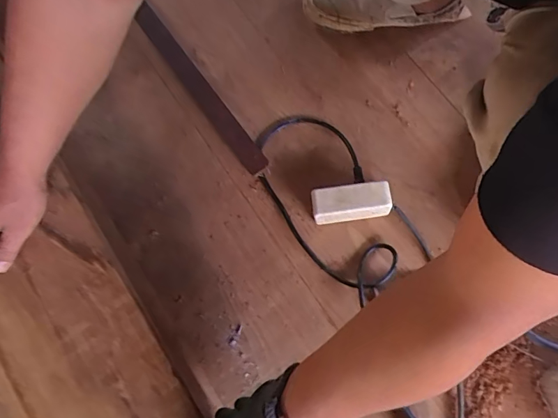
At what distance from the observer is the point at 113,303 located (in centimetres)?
52.2

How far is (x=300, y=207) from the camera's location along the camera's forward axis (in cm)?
62.2

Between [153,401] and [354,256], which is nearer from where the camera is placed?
[153,401]

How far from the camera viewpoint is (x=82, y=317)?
0.524 meters

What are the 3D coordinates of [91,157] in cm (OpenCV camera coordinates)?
(-26.6, -7.6, 67.6)

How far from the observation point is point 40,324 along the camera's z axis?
0.526 m

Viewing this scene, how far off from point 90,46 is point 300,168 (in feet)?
0.997

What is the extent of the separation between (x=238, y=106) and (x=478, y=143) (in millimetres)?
452

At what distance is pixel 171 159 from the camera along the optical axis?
2.208 feet

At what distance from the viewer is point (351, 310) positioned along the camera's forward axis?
0.570 metres

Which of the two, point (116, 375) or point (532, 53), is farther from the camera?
point (116, 375)

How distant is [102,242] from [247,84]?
0.314 m

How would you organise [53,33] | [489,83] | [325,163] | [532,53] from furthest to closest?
1. [325,163]
2. [53,33]
3. [489,83]
4. [532,53]

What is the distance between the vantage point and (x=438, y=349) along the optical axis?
10.67 inches

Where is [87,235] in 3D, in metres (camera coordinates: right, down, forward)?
(-0.220, 0.030, 0.548)

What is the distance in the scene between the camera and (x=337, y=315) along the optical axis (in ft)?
1.880

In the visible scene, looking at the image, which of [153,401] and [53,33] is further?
[153,401]

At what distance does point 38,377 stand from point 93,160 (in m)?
0.300

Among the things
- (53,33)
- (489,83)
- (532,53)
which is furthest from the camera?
(53,33)

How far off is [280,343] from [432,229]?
26.3 centimetres

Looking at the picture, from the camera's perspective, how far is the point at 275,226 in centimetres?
62.0

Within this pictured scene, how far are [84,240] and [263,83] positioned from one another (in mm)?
336

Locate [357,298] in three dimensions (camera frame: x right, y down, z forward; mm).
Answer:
(108, 122, 570)
